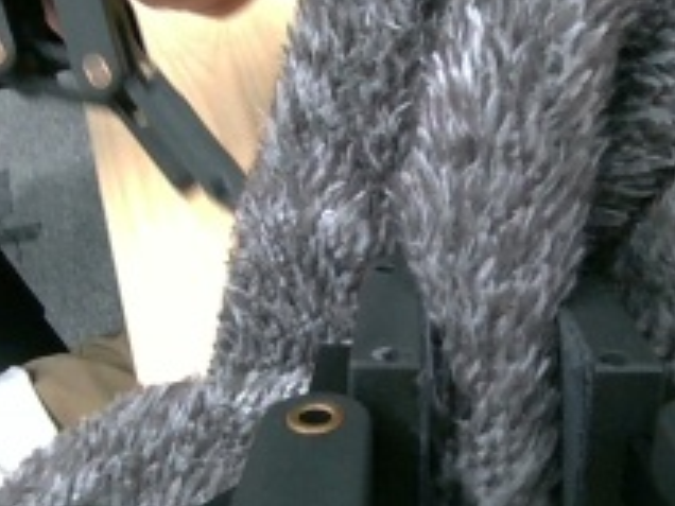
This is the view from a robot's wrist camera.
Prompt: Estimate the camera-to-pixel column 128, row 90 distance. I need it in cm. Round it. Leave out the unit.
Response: 15

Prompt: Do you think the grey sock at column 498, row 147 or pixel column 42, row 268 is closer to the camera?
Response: grey sock at column 498, row 147

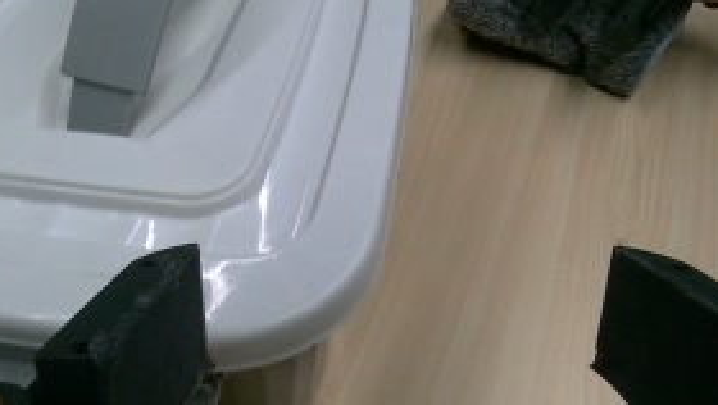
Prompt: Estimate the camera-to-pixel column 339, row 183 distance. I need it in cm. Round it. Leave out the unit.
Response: 15

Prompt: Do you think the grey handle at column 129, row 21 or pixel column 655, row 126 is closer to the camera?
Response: grey handle at column 129, row 21

